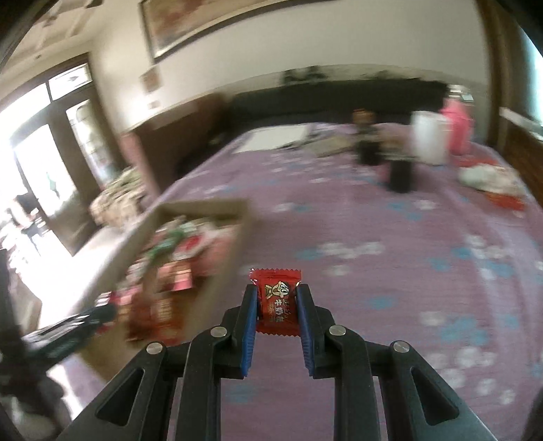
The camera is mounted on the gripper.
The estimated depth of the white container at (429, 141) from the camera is 33.3 centimetres.
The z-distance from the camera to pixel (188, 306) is 22.3 centimetres.
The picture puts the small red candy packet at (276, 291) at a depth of 11.4 centimetres.
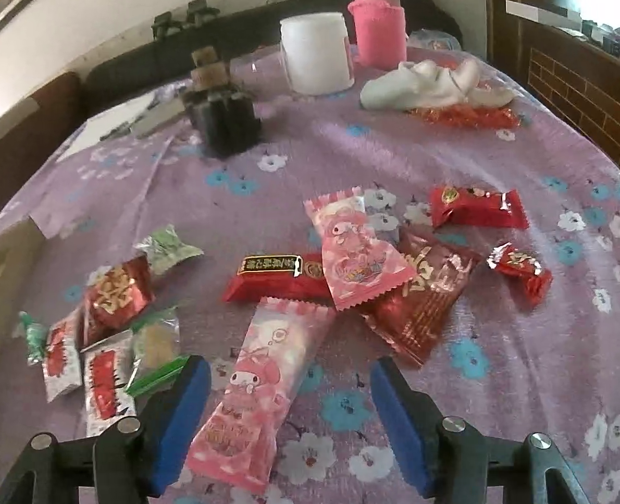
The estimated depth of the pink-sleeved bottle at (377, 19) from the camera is 36.5 centimetres.
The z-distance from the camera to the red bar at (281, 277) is 16.6 centimetres.
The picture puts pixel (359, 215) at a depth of 18.5 centimetres.
